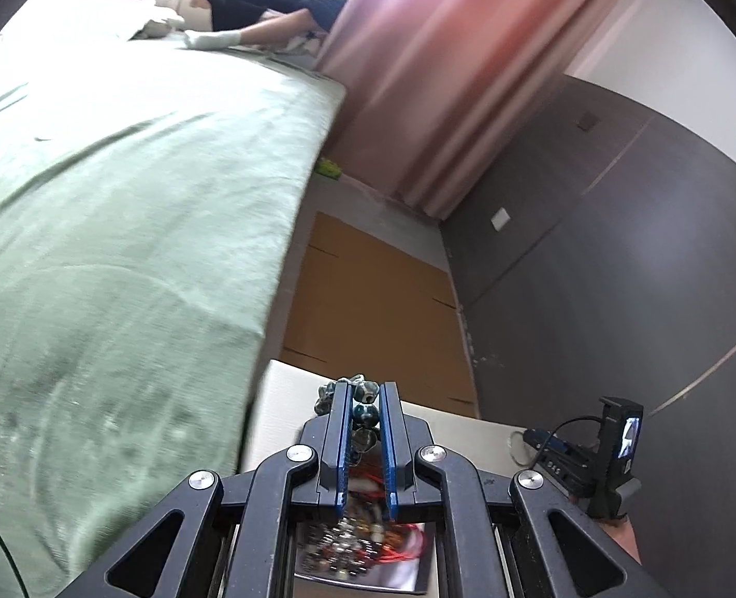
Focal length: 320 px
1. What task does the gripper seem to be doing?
It seems to be picking up or moving a beaded bracelet.
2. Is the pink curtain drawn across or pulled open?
Drawn across
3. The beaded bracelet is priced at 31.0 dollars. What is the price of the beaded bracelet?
31.0 dollars
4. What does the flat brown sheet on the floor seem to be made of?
Cardboard
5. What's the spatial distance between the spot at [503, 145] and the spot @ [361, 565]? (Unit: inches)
65.7 inches
